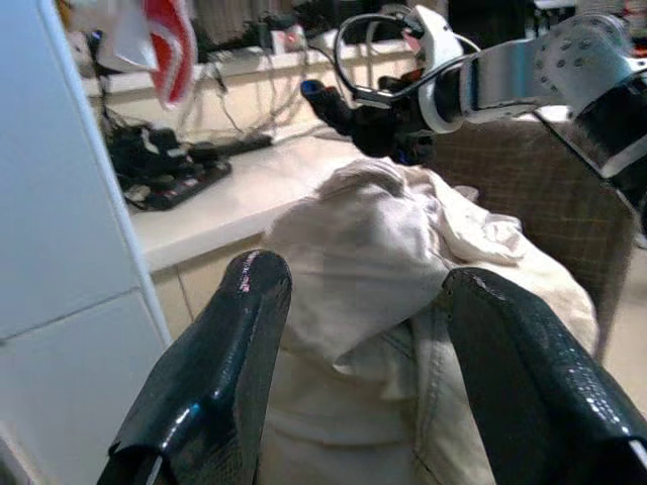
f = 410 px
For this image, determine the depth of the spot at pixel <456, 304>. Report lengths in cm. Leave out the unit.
9.7
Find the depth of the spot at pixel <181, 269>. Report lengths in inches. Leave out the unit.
23.1
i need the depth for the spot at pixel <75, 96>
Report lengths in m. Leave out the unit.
0.274
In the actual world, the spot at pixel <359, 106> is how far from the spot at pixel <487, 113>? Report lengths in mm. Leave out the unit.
131
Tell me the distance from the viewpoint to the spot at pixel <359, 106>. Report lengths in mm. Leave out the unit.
424
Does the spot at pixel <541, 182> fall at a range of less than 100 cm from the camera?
Yes.
